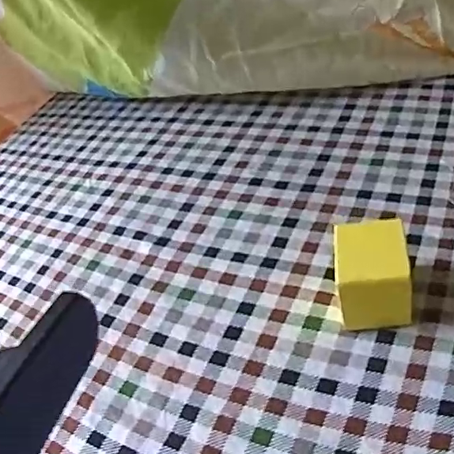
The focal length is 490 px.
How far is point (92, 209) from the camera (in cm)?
25.0
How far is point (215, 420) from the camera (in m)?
0.147
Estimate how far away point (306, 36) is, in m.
0.272
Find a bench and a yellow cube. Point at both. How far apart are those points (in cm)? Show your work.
Bench: at (230, 449), depth: about 13.7 cm
Yellow cube: at (372, 272), depth: about 15.2 cm
Offset in the image plane: about 7.4 cm
Depth offset = 15.2 - 13.7 = 1.5 cm
Total distance = sqrt(offset in the image plane^2 + depth offset^2) = sqrt(7.4^2 + 1.5^2) = 7.6 cm
